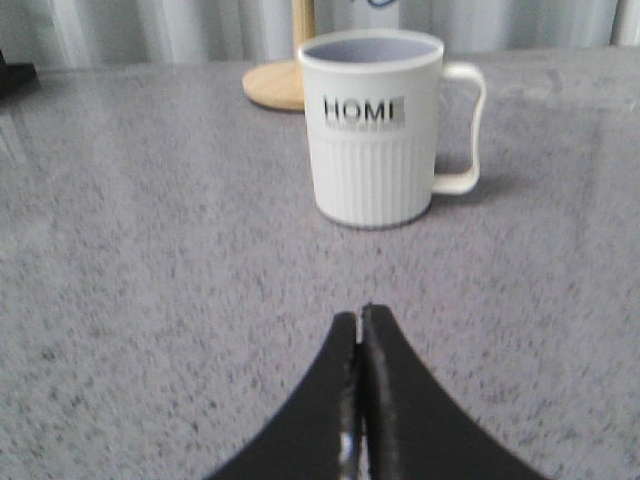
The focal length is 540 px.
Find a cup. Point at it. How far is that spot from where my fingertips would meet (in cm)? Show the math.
Where the fingertips would meet: pixel (363, 349), depth ≈ 11.7 cm
Cup: pixel (372, 79), depth ≈ 26.7 cm
Forward = object depth - fingertip depth = 26.7 - 11.7 = 15.0 cm
Right of the fingertips ≈ 0.5 cm
Down from the fingertips ≈ -9.1 cm
Straight-line distance = sqrt(forward^2 + right^2 + down^2) = sqrt(15.0^2 + 0.5^2 + (-9.1)^2) = 17.6 cm
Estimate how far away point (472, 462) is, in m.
0.06
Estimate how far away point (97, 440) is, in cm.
20.1
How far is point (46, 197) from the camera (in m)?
0.37
